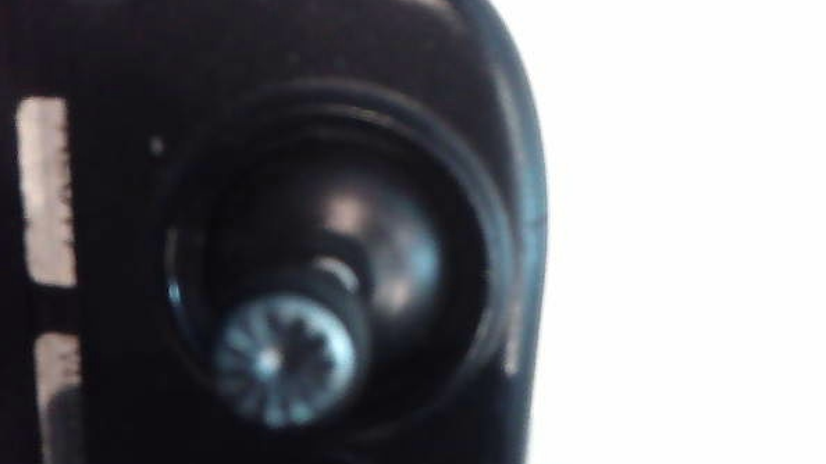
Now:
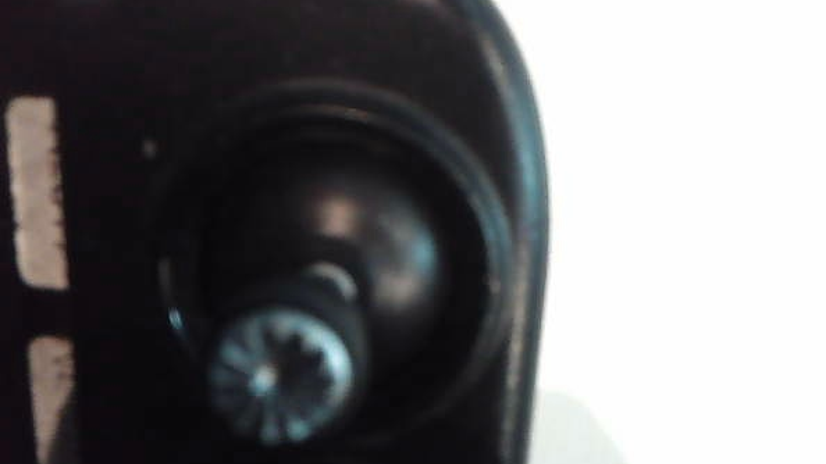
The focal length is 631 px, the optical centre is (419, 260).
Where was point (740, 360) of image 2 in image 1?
out of view
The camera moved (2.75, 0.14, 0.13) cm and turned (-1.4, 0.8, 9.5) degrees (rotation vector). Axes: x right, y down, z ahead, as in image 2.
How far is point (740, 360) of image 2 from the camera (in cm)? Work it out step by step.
Match in image 1: out of view, so can't triangulate
Depth by eye ≈ 10.0 cm
